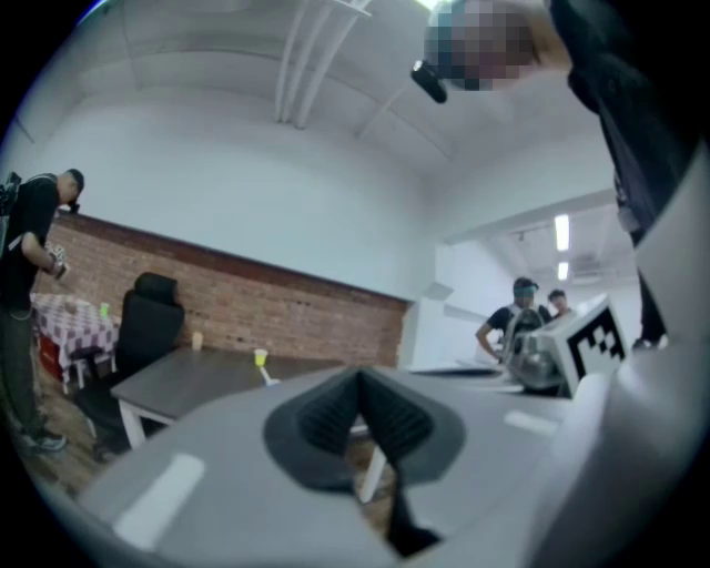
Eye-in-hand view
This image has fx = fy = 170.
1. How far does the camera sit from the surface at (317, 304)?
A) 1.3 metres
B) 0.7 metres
A) 1.3 metres
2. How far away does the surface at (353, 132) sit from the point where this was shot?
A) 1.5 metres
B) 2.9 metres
A) 1.5 metres
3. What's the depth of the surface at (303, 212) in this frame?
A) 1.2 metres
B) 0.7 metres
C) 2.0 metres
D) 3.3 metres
A) 1.2 metres
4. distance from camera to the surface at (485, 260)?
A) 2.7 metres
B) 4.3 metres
A) 2.7 metres
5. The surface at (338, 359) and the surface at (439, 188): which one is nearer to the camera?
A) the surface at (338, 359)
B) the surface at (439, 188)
A) the surface at (338, 359)
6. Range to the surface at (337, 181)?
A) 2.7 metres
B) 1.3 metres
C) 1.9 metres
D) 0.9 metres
B) 1.3 metres
